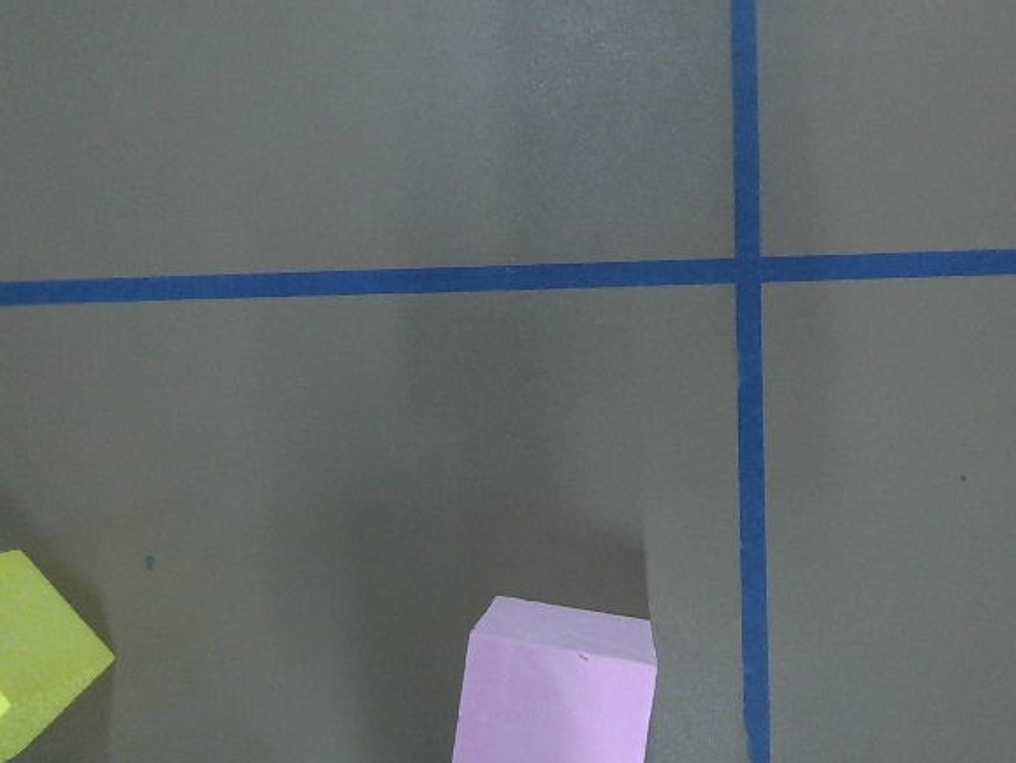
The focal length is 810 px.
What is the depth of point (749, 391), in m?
0.319
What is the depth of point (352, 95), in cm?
32.9
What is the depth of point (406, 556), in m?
0.330
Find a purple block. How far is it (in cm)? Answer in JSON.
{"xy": [559, 681], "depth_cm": 26.5}
